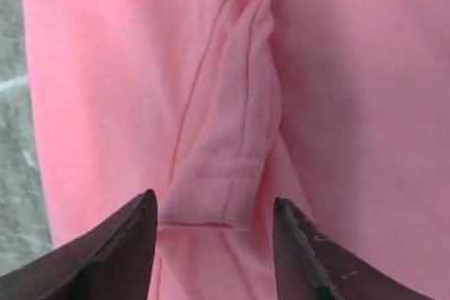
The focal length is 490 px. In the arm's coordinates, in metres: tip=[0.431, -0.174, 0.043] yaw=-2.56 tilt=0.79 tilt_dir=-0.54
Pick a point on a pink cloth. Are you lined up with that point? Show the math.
Pink cloth: at (425, 8)
Going straight down, the gripper lands at: (224, 203)
Error right in the picture: about 0.055 m
Error up in the picture: about 0.060 m
Picture right, in the arm's axes = (cos(yaw), sin(yaw)) = (cos(-2.56), sin(-2.56)) = (-0.836, -0.549)
Picture up, in the arm's axes = (-sin(yaw), cos(yaw)) = (0.549, -0.836)
Move = error right * picture right + error up * picture up = 0.055 * (-0.836, -0.549) + 0.060 * (0.549, -0.836) = (-0.013, -0.080) m
Target = tip + move = (0.431, -0.174) + (-0.013, -0.080) = (0.418, -0.254) m
Length of the move = sqrt((-0.013)^2 + (-0.080)^2) = 0.081 m
Lined up (within 0.02 m)? 0.081 >= 0.02, so no
